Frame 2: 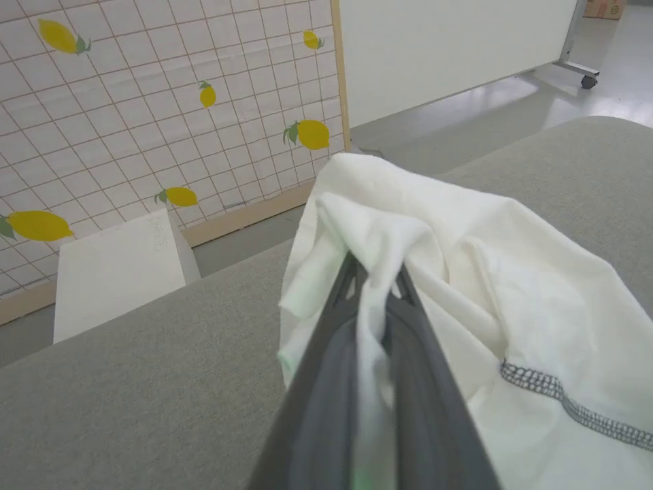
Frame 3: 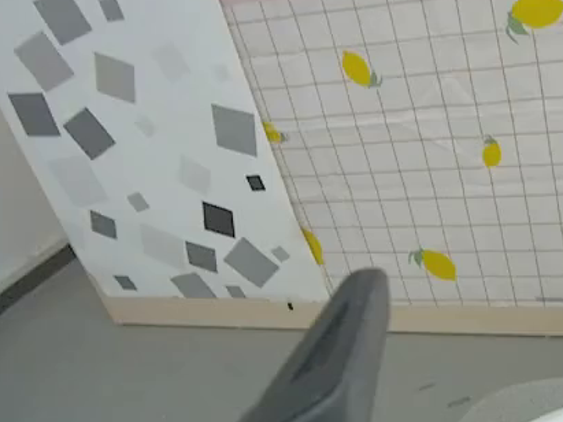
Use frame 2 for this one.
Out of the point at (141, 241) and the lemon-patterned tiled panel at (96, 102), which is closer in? lemon-patterned tiled panel at (96, 102)
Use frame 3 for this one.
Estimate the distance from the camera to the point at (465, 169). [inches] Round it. 39
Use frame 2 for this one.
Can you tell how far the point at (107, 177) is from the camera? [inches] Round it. 26
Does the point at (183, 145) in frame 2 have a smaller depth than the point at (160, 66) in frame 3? yes
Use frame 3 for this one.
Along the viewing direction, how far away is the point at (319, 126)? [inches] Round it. 42
